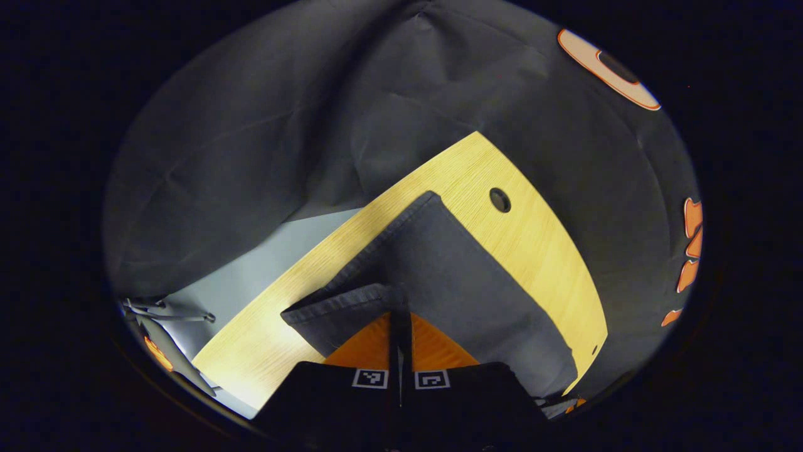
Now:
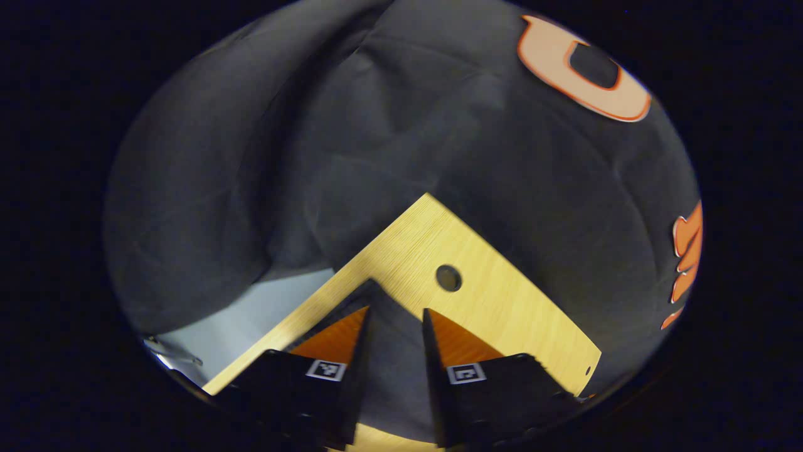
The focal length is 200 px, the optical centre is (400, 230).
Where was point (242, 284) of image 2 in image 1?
[274, 222]
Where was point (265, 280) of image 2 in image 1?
[296, 218]
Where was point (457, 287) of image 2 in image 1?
[506, 210]
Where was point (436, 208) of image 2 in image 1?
[486, 143]
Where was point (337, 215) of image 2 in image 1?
[383, 150]
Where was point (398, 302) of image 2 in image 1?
[455, 215]
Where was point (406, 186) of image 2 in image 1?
[456, 126]
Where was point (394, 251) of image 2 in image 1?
[453, 168]
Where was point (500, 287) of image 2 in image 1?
[538, 221]
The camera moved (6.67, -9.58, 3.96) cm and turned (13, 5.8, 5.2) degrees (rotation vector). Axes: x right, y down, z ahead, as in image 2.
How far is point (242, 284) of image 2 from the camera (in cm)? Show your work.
Match in image 1: (274, 222)
Lens distortion: too large to triangulate
Depth by eye ≈ 65.8 cm
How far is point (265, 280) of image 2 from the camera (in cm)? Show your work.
Match in image 1: (296, 218)
Lens distortion: too large to triangulate
Depth by eye ≈ 80.2 cm
